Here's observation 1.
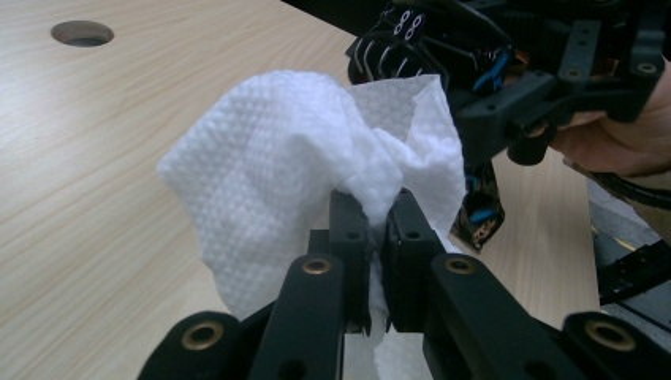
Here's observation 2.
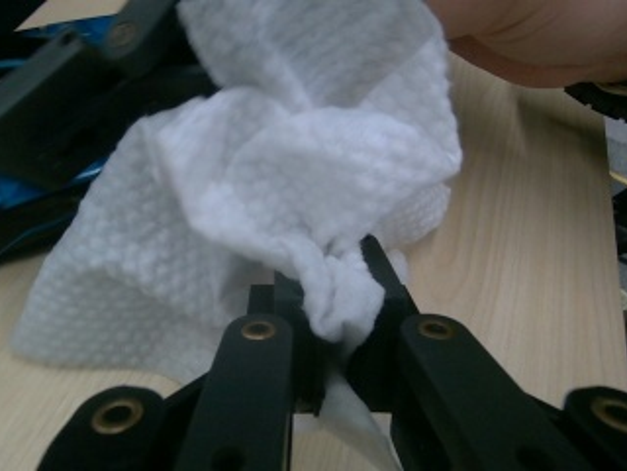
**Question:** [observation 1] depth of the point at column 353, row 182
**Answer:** 8.7cm

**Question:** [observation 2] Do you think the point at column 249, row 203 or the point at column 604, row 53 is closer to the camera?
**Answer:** the point at column 249, row 203

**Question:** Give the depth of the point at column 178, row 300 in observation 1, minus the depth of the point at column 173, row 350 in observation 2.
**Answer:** 10.0cm

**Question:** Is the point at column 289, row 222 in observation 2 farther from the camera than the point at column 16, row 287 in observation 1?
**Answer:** nope

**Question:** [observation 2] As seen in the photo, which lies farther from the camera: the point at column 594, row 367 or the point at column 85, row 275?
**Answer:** the point at column 594, row 367

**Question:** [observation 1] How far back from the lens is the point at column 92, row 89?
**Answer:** 28.3cm

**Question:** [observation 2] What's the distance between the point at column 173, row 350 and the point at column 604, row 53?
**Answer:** 15.9cm

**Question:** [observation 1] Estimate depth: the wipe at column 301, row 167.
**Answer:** 9.0cm

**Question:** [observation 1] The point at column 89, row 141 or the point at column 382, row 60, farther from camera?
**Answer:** the point at column 89, row 141

